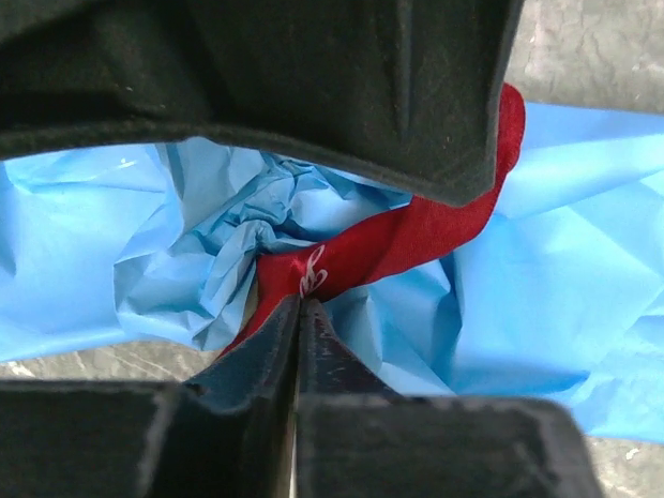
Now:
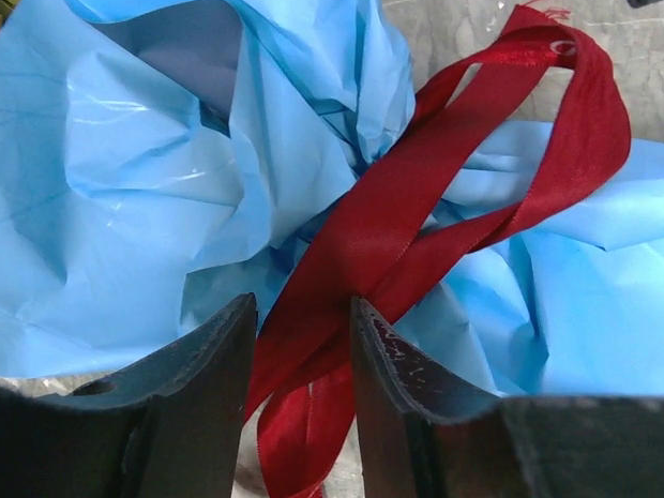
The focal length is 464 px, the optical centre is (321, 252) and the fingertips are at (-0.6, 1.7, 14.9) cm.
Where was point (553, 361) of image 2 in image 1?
[466, 332]
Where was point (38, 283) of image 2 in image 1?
out of view
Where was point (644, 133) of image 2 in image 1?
[580, 98]
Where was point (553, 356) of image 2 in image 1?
[466, 327]
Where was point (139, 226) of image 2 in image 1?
[82, 217]
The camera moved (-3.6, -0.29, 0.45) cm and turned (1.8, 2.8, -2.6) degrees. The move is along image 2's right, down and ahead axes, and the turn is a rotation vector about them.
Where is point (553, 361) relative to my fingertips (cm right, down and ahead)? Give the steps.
In image 1: (466, 332)
Lens distortion: small
Corrected for the turn = (466, 332) rotated by (-1.8, -2.8, 2.6) degrees = (438, 352)
Disparity in x = 438 - 553 = -115 px
Pixels from centre = 438 - 321 = 117 px
Depth = (focal length · move right - pixels from centre · move ahead) / disparity = (464 · (-3.6) - 117 · 0.45) / (-115) = (-1670.4 - 52.65) / (-115) = -1723.05 / (-115) = 15.0 cm
Right of the camera = (x - centre x) · depth / focal length = (553 - 321) · 15.0 / 464 = 7.5 cm
Down from the camera = (y - centre y) · depth / focal length = (361 - 252) · 15.0 / 464 = 3.5 cm
From the fingertips = (right, down, depth) - fingertips = (7.5, 3.5, 15.0) - (-0.6, 1.7, 14.9) = (8.1, 1.8, 0.1) cm
Would closing now pinch that exact spot? no
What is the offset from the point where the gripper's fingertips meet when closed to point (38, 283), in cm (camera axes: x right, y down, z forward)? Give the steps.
In image 1: out of view, so can't triangulate
Depth by eye ≈ 16.5 cm
Right of the camera = (x - centre x) · depth / focal length = (38 - 321) · 16.5 / 464 = -10.1 cm
Down from the camera = (y - centre y) · depth / focal length = (283 - 252) · 16.5 / 464 = 1.1 cm
From the fingertips = (right, down, depth) - fingertips = (-10.1, 1.1, 16.5) - (-0.6, 1.7, 14.9) = (-9.5, -0.6, 1.6) cm
Would closing now pinch that exact spot? no
